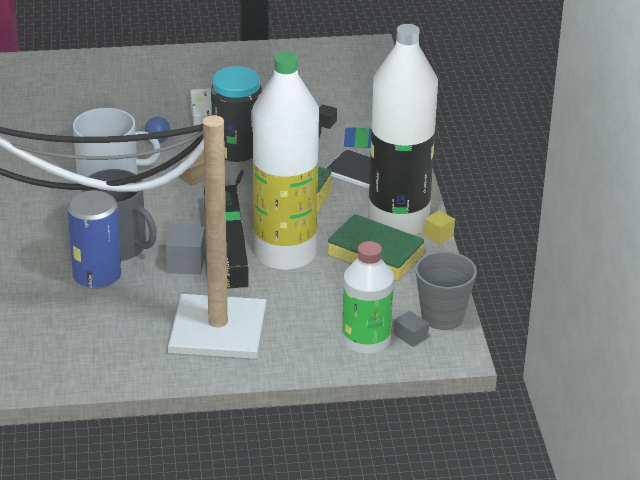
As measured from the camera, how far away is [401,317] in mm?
2341

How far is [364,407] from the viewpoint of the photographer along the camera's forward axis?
3.428 metres

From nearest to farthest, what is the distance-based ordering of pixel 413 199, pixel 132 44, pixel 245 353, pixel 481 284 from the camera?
pixel 245 353 < pixel 413 199 < pixel 481 284 < pixel 132 44

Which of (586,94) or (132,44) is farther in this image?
(132,44)

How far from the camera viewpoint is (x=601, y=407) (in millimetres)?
2926

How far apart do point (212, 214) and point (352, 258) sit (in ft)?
1.000

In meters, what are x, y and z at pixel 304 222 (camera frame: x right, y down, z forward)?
(-0.021, -0.024, 2.426)

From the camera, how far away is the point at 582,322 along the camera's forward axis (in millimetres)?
3017

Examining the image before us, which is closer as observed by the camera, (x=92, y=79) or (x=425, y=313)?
(x=425, y=313)

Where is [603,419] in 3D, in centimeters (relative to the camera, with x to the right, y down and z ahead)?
(46.4, 29.4, 291.8)

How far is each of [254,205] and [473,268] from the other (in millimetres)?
318

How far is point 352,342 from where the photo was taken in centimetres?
231.6

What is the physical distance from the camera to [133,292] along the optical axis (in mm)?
2415

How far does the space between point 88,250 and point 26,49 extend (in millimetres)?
2226

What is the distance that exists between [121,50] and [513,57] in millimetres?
1777

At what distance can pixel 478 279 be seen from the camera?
148.04 inches

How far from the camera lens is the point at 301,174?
7.794ft
